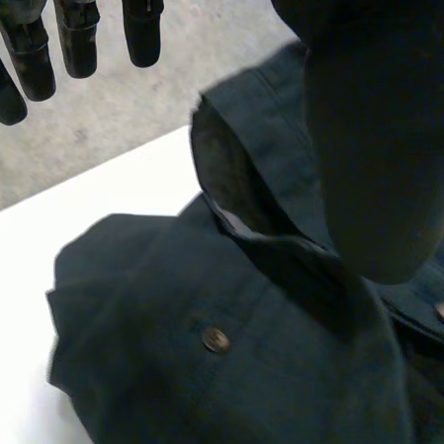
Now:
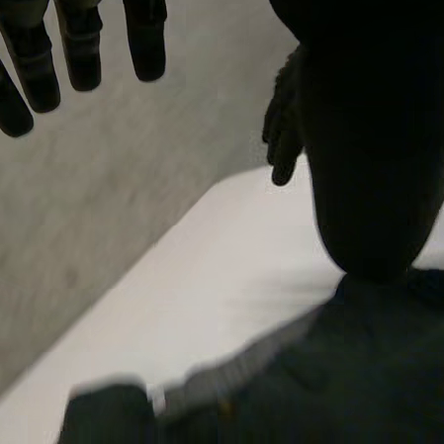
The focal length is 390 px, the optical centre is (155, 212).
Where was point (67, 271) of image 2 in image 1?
[79, 138]
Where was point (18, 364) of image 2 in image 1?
[17, 200]
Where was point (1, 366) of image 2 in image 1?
[3, 196]
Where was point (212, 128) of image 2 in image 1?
[248, 56]
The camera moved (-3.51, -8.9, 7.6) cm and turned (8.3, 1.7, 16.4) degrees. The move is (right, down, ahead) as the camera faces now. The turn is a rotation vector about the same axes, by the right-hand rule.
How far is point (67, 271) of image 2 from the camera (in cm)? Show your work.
In image 1: (79, 138)
Lens distortion: small
Corrected for the turn = (79, 138) rotated by (-8.3, -1.7, -16.4) degrees = (58, 220)
Shift in y = 220 - 271 = -51 px
Pixels from centre = 220 - 212 = 8 px
Depth = (focal length · move down - pixels from centre · move ahead) / shift = (390 · (-8.9) - 8 · 7.6) / (-51) = (-3471 - 60.8) / (-51) = -3531.8 / (-51) = 69.3 cm
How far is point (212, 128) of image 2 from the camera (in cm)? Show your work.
In image 1: (248, 56)
Lens distortion: small
Corrected for the turn = (248, 56) rotated by (-8.3, -1.7, -16.4) degrees = (194, 101)
Shift in y = 101 - 128 = -27 px
Pixels from centre = 101 - 212 = -111 px
Depth = (focal length · move down - pixels from centre · move ahead) / shift = (390 · (-8.9) - (-111) · 7.6) / (-27) = (-3471 - (-843.6)) / (-27) = -2627.4 / (-27) = 97.3 cm
